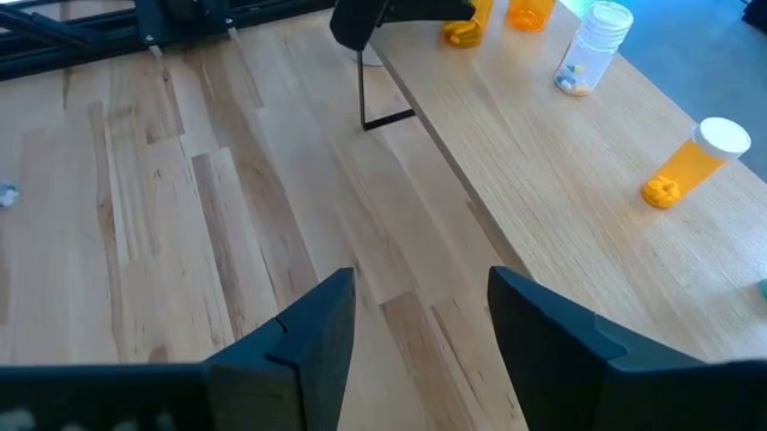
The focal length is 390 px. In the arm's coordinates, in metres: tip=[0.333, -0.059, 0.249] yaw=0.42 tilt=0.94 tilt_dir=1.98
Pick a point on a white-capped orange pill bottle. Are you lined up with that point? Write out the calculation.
White-capped orange pill bottle: at (717, 143)
Spot straight below the gripper: (397, 405)
Offset right in the image ~ 0.169 m
Offset up in the image ~ 0.104 m
Image right, in the arm's axes = (cos(yaw), sin(yaw)) = (cos(0.42), sin(0.42)) = (0.913, 0.408)
Image up, in the arm's axes = (-sin(yaw), cos(yaw)) = (-0.408, 0.913)
Move = offset right * image right + offset up * image up = 0.169 * (0.913, 0.408) + 0.104 * (-0.408, 0.913) = (0.112, 0.164) m
Goal = tip + move = (0.333, -0.059) + (0.112, 0.164) = (0.445, 0.105) m
Length of the move = sqrt(0.112**2 + 0.164**2) = 0.199 m
Lined up (within 0.02 m)? 0.199 >= 0.02, so no
